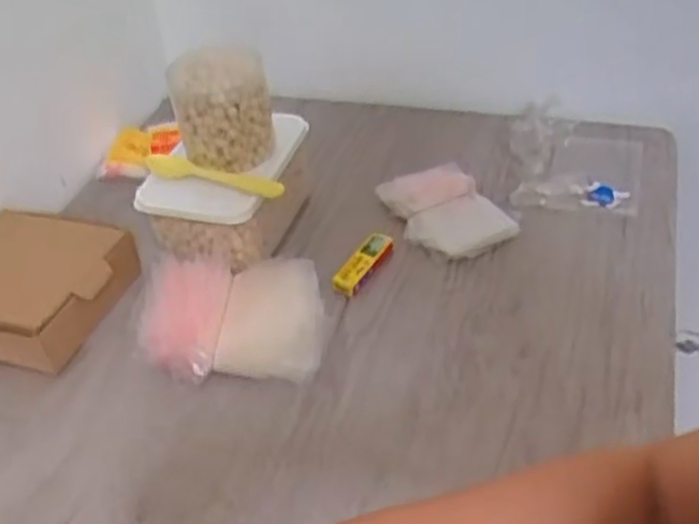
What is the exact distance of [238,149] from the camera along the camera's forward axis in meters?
0.839

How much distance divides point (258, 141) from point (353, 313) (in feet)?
0.689

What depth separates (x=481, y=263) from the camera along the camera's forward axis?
34.30 inches

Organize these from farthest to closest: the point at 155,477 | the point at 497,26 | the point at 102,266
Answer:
1. the point at 497,26
2. the point at 102,266
3. the point at 155,477

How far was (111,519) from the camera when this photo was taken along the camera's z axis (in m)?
0.652

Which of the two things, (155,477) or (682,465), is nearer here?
(682,465)

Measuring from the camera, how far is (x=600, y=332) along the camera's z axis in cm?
78.7

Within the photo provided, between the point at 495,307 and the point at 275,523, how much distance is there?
32.8 centimetres

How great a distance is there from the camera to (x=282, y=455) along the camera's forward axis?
686mm

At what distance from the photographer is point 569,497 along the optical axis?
0.412 meters

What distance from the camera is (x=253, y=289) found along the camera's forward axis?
792 millimetres

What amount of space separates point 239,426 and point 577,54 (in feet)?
2.066

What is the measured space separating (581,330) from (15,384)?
0.557 m

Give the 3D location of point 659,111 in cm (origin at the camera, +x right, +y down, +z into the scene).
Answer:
(42.1, -20.5, 107.8)

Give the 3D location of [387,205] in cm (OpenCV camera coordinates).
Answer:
(4.5, -6.8, 95.9)

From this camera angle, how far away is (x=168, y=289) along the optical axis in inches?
29.14

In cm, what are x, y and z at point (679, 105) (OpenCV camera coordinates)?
(44.6, -21.2, 107.5)

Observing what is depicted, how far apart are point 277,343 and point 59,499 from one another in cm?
23.0

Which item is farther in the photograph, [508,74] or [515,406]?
[508,74]

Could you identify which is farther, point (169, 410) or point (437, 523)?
point (169, 410)

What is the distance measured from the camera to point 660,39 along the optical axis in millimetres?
998

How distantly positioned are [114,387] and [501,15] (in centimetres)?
59.3

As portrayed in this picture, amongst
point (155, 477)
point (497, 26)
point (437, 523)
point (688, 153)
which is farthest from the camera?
point (688, 153)
